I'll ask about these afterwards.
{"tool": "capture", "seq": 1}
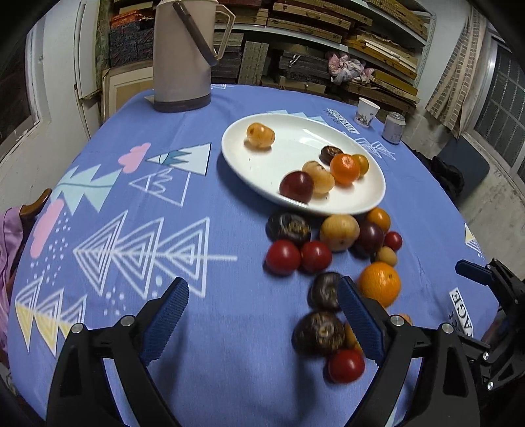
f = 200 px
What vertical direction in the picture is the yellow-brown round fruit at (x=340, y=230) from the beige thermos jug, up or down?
down

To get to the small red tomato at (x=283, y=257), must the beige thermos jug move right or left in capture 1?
right

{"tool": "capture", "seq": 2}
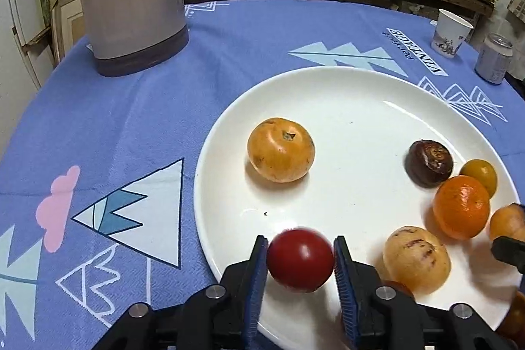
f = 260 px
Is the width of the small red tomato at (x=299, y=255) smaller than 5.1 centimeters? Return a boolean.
true

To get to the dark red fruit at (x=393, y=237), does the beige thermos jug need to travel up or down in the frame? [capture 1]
down

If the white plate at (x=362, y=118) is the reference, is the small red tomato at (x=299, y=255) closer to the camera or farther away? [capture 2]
closer

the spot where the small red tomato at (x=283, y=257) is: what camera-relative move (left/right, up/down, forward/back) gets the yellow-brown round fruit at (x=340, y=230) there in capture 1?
5.7 centimeters left, then 2.3 centimeters down, then 1.3 centimeters back

